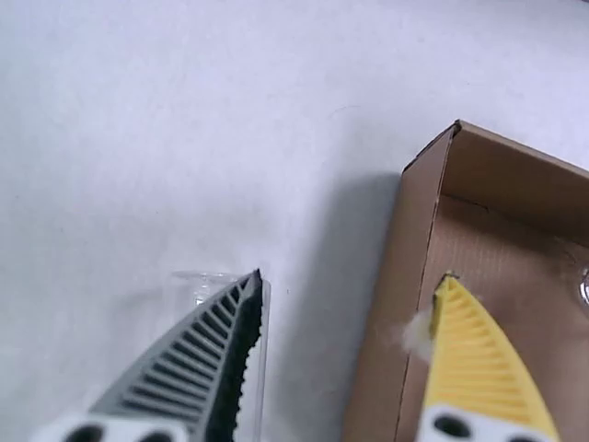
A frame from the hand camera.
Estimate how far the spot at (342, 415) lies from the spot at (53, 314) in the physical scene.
Looks like 12.7 centimetres.
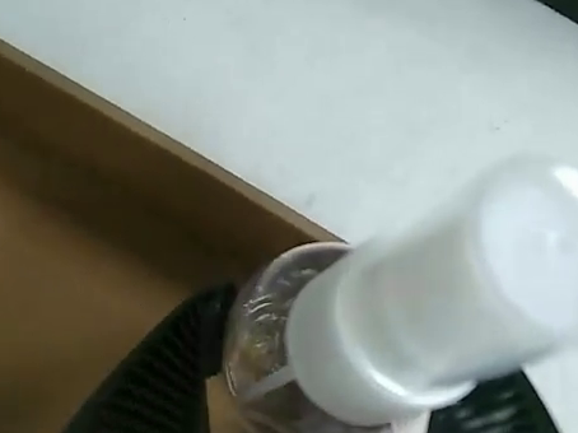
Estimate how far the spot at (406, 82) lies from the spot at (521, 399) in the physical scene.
Looks like 17.5 centimetres.
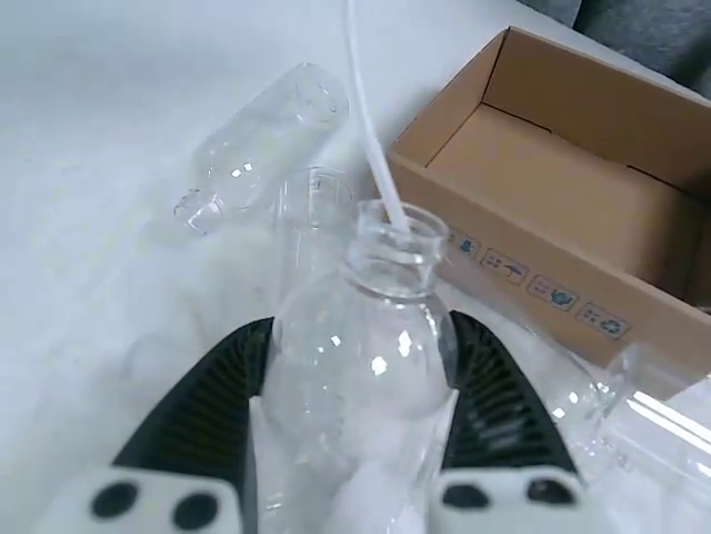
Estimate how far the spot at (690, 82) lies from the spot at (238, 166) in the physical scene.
Looks like 35.0 centimetres.
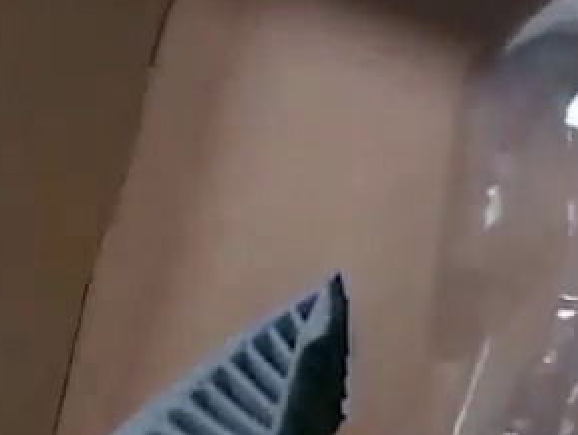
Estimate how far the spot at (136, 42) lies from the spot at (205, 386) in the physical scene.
Looks like 10.6 centimetres.
